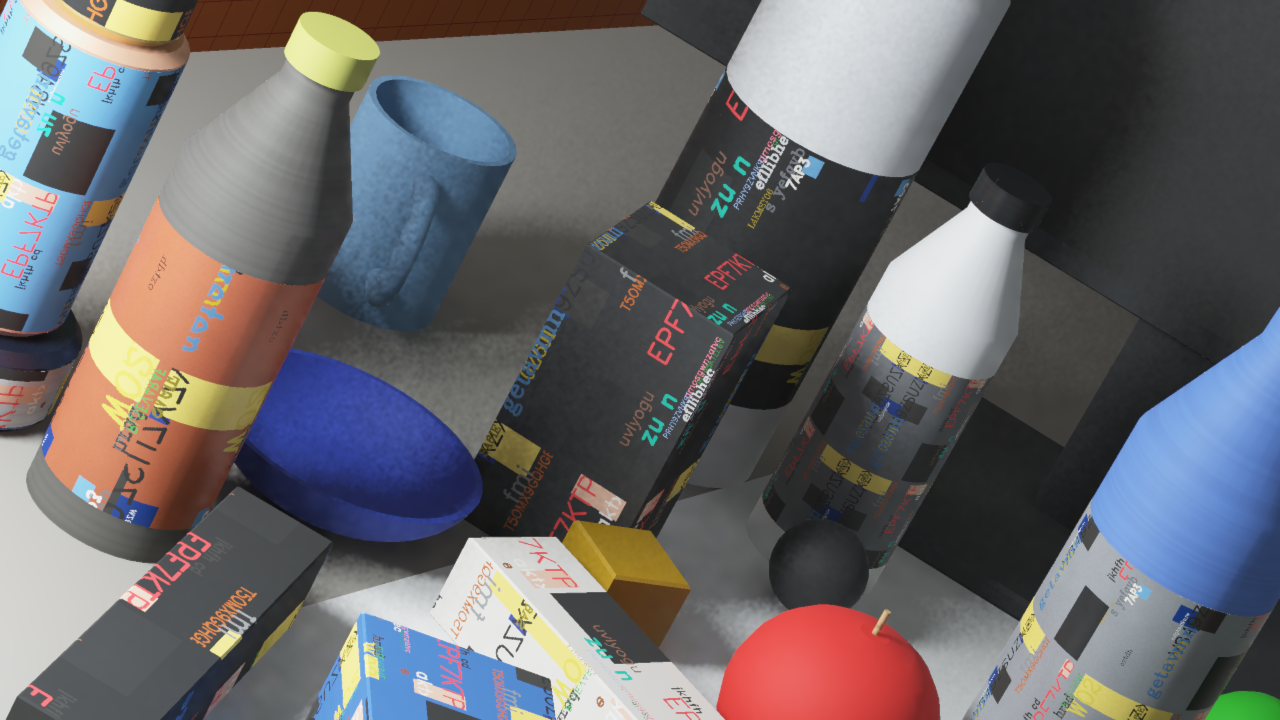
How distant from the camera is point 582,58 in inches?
89.91

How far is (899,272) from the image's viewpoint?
1868mm

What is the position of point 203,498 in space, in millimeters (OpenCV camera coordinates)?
(-155, 49, 1681)

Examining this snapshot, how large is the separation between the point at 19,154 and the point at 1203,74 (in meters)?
0.541

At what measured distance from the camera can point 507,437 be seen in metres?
1.803

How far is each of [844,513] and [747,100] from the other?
0.169 metres

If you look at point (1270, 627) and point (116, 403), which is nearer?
point (116, 403)

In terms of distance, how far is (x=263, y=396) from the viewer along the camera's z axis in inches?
65.77

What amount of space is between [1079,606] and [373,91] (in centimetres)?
39.6

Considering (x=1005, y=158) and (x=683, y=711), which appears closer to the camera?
(x=683, y=711)

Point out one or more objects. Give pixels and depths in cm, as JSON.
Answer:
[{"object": "ball", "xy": [818, 565], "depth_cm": 185.6}, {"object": "bottle", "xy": [908, 375], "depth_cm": 186.5}]

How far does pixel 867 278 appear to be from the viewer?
221.1cm

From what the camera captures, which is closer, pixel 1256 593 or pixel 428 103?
pixel 1256 593

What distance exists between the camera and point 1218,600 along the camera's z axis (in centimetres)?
168.0

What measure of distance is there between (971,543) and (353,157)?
1.013ft

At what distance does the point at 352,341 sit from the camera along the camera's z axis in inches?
75.14

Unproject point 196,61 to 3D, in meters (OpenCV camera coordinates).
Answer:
(-0.194, -0.131, 2.074)

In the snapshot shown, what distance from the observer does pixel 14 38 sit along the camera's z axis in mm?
1657
